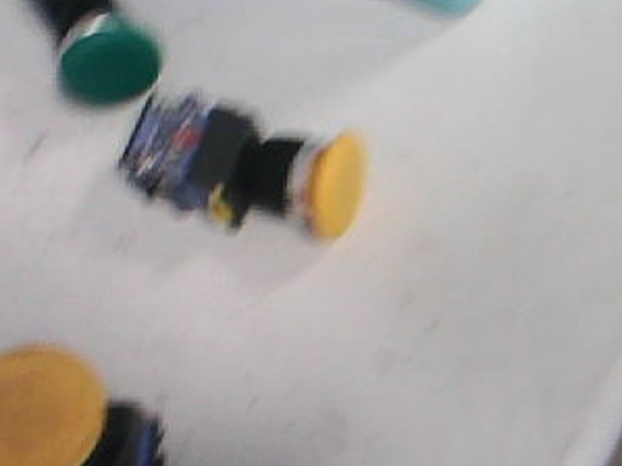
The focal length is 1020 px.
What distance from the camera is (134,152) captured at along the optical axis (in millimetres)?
325

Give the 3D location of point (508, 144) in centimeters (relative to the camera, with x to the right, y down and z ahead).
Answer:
(7.0, -3.1, 35.6)

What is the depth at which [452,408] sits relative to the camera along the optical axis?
1.063 feet

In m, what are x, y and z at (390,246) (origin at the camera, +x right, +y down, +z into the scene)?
(0.027, 0.005, 0.347)

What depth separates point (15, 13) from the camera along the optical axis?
401 millimetres

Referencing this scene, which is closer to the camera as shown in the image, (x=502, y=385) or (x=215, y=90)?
(x=502, y=385)

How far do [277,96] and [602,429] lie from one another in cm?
16.3

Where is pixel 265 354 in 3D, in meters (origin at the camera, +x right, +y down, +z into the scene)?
(-0.015, 0.040, 0.338)

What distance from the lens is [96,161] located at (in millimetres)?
372

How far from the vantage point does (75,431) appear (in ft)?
0.800

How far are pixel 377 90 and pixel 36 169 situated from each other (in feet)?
0.413

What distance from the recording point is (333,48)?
379 millimetres

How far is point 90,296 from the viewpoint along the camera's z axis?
0.353m

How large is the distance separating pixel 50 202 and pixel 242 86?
8.0 cm

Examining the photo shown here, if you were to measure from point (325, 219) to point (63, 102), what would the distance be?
122mm

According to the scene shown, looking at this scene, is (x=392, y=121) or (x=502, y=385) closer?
(x=502, y=385)

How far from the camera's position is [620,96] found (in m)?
0.357

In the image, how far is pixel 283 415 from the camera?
0.330 meters

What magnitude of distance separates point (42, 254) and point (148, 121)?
0.071m

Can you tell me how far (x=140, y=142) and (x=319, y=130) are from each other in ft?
0.229
